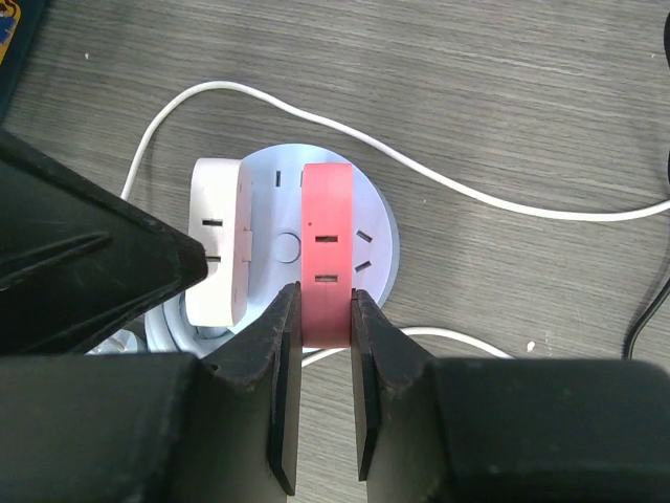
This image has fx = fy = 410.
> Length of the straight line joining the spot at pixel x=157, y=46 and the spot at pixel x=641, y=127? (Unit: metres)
0.267m
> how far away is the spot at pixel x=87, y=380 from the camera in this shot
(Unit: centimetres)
Roughly 3.3cm.
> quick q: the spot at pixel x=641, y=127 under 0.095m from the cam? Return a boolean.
False
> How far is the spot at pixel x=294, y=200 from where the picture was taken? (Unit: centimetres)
18.4cm or so.
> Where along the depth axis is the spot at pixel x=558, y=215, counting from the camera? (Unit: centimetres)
Roughly 21.0cm from the viewpoint.
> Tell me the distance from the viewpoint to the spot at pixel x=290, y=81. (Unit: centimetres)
That's 22.8cm.
